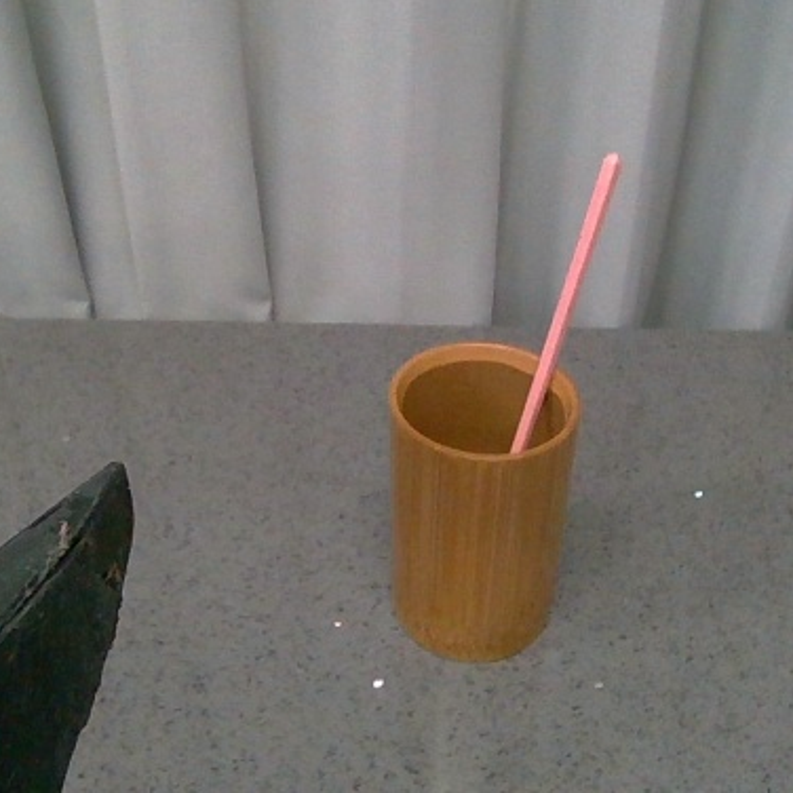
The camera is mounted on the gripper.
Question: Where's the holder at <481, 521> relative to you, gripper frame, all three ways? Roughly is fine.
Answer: 29 mm to the right, 186 mm down, 179 mm forward.

